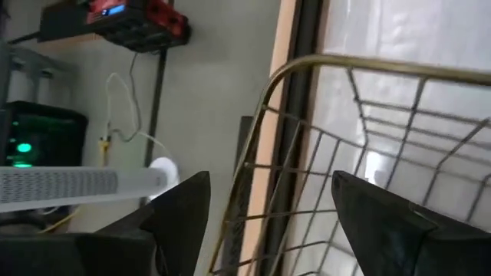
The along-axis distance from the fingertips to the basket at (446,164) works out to 6.3cm.
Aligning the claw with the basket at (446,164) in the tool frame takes 13.1cm to the right and 2.1cm down.
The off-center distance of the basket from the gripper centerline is 13.1cm to the right.
